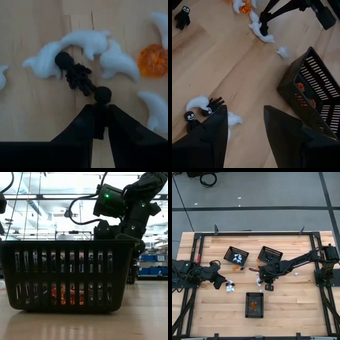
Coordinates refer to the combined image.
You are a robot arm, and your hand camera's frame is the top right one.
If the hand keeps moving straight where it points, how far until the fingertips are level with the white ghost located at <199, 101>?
roughly 8.2 centimeters

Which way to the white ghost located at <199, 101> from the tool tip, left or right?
left

